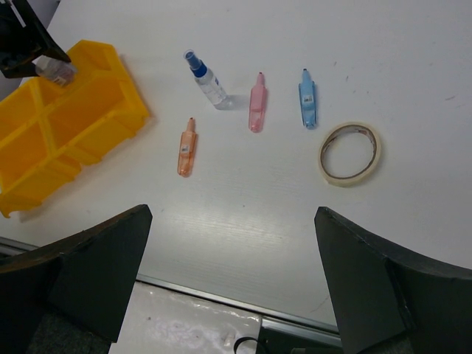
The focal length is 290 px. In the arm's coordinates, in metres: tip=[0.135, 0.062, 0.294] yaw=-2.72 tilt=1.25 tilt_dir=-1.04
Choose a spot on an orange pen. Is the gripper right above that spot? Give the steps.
Orange pen: pixel (189, 136)
Where the gripper would land: (305, 258)
Gap right in the image ≈ -0.188 m
Gap up in the image ≈ 0.214 m
Image right, in the arm's axes = (cos(yaw), sin(yaw)) = (cos(-2.72), sin(-2.72)) = (-0.912, -0.409)
Image up, in the arm's axes = (-sin(yaw), cos(yaw)) = (0.409, -0.912)
Move = gap right × image right + gap up × image up = -0.188 × (-0.912, -0.409) + 0.214 × (0.409, -0.912) = (0.259, -0.118) m
Goal = tip + move = (0.135, 0.062) + (0.259, -0.118) = (0.394, -0.056) m
Distance to move = √(0.259² + (-0.118)²) = 0.285 m
Lined up (within 0.02 m)? 0.285 ≥ 0.02, so no
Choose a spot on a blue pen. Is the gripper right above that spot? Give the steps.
Blue pen: pixel (307, 86)
Where the gripper would land: (305, 258)
Gap right in the image ≈ 0.024 m
Gap up in the image ≈ 0.270 m
Image right, in the arm's axes = (cos(yaw), sin(yaw)) = (cos(-2.72), sin(-2.72)) = (-0.912, -0.409)
Image up, in the arm's axes = (-sin(yaw), cos(yaw)) = (0.409, -0.912)
Move = gap right × image right + gap up × image up = 0.024 × (-0.912, -0.409) + 0.270 × (0.409, -0.912) = (0.089, -0.256) m
Goal = tip + move = (0.135, 0.062) + (0.089, -0.256) = (0.224, -0.194) m
Distance to move = √(0.089² + (-0.256)²) = 0.271 m
Lined up (within 0.02 m)? 0.271 ≥ 0.02, so no
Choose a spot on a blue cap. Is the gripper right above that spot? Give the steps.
Blue cap: pixel (199, 68)
Where the gripper would land: (305, 258)
Gap right in the image ≈ -0.124 m
Gap up in the image ≈ 0.271 m
Image right, in the arm's axes = (cos(yaw), sin(yaw)) = (cos(-2.72), sin(-2.72)) = (-0.912, -0.409)
Image up, in the arm's axes = (-sin(yaw), cos(yaw)) = (0.409, -0.912)
Move = gap right × image right + gap up × image up = -0.124 × (-0.912, -0.409) + 0.271 × (0.409, -0.912) = (0.224, -0.196) m
Goal = tip + move = (0.135, 0.062) + (0.224, -0.196) = (0.359, -0.134) m
Distance to move = √(0.224² + (-0.196)²) = 0.298 m
Lined up (within 0.02 m)? 0.298 ≥ 0.02, so no
